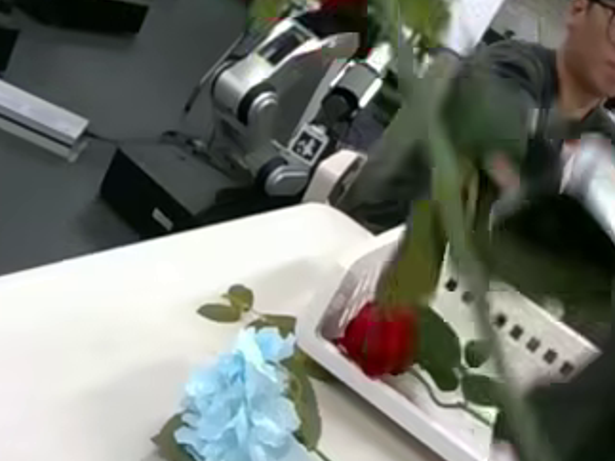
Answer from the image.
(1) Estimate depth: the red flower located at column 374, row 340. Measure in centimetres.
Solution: 72.1 centimetres from the camera.
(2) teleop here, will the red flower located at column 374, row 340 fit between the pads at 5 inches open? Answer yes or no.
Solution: yes
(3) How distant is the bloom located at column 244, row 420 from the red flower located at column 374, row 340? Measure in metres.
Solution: It's about 0.215 metres.
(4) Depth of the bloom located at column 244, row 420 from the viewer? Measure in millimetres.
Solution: I'd say 527 millimetres.
